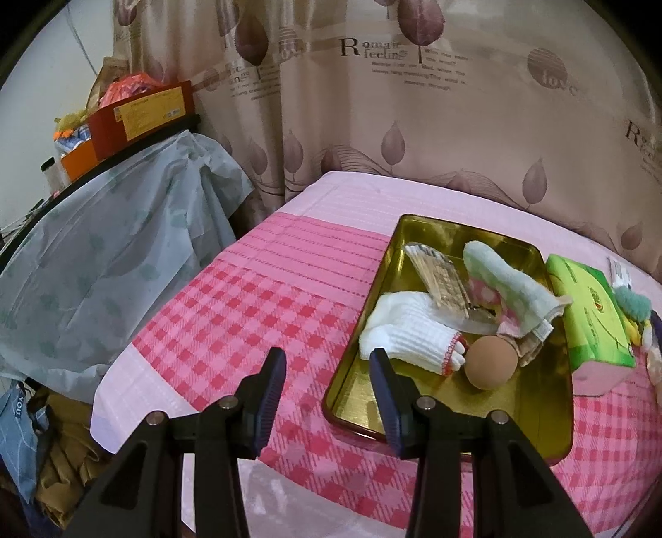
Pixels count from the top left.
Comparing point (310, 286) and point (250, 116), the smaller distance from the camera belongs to point (310, 286).
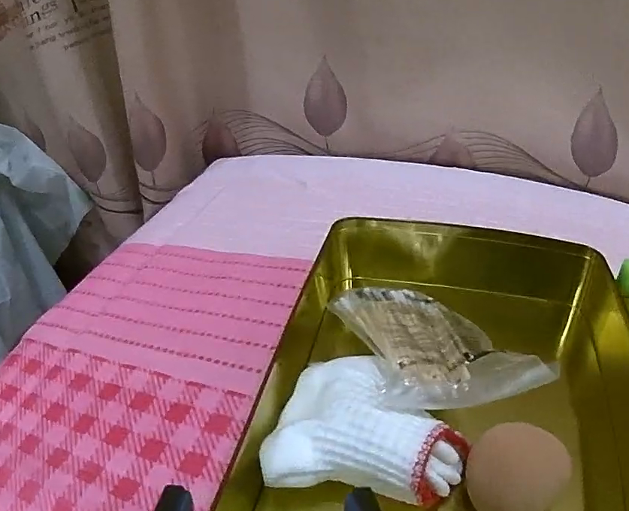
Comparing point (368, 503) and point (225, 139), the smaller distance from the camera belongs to point (368, 503).
